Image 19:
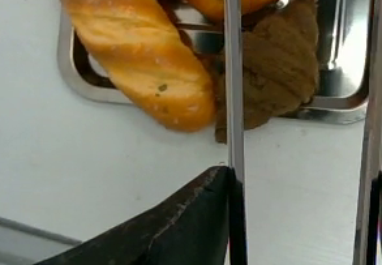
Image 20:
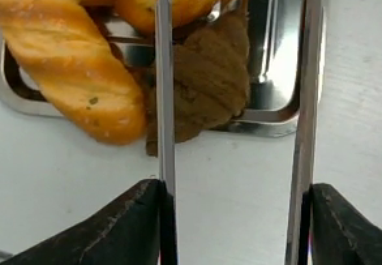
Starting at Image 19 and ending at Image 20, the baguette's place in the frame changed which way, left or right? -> Left.
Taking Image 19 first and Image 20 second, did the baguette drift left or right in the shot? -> Left.
